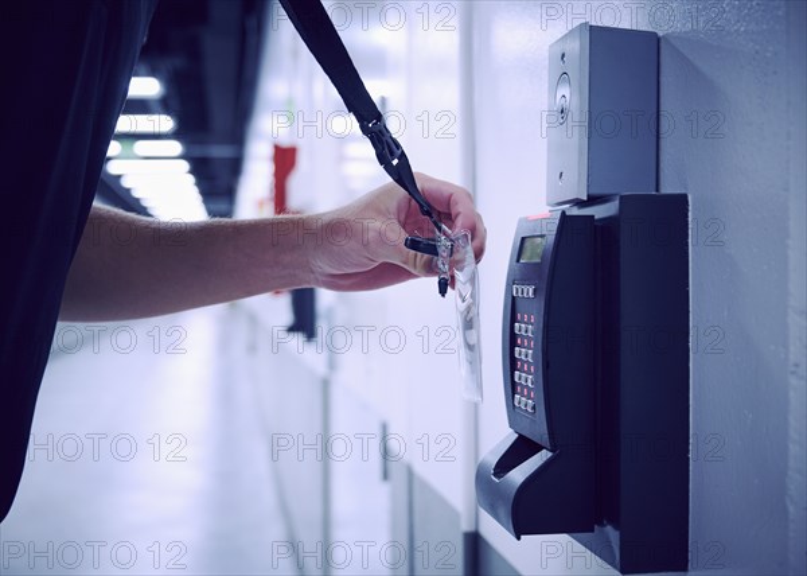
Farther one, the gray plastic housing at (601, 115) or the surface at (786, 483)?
The gray plastic housing at (601, 115)

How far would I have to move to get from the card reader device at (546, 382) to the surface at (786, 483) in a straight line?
About 0.210 meters

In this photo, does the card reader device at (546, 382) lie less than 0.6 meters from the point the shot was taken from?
No

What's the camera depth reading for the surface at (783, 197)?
About 0.796 meters

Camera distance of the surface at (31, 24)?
About 1.026 meters

